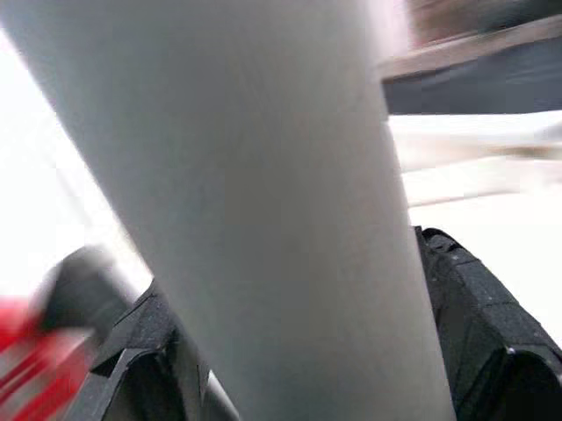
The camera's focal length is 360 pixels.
what depth is the upright leg at pixel (263, 218) at
Don't use digits. Answer: five centimetres
Is the point at (460, 377) less than 2.9 centimetres away from where the picture was taken? (Y/N) Answer: N
Now find how far the upright leg at pixel (263, 218) is from the point at (174, 353). Don't use digits. Answer: three centimetres
Can you measure the point at (188, 352) to the point at (341, 62)? Don't use digits. Answer: six centimetres
distance from the point at (169, 385) to the point at (355, 115)? Don't use digits. Answer: six centimetres
Give the 3D distance separating the point at (460, 377) and the point at (302, 72). Don't use digits. Answer: six centimetres
From where this photo was taken, how far away is the point at (169, 385)? Don't use digits. Answer: six centimetres
What is the distance between the camera and the point at (188, 352)? Don't use digits. Answer: seven centimetres
